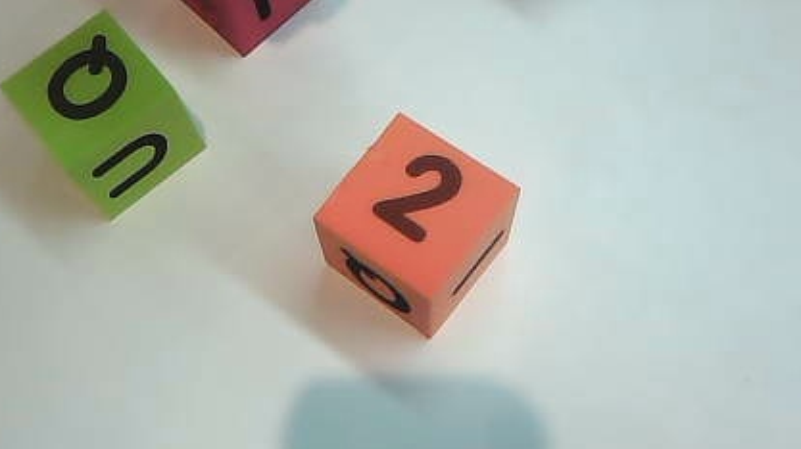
Which sits closer to the frame's left border: the lime-green block near 93,96 or the orange block near 417,221? the lime-green block
Suppose the planner mirrors the frame horizontally. Which side, right or left, holds the lime-green block near 93,96? right
Cropping away the upper part of the picture bit by bit, which of the orange block near 417,221 or the lime-green block near 93,96 is the last to remain? the orange block
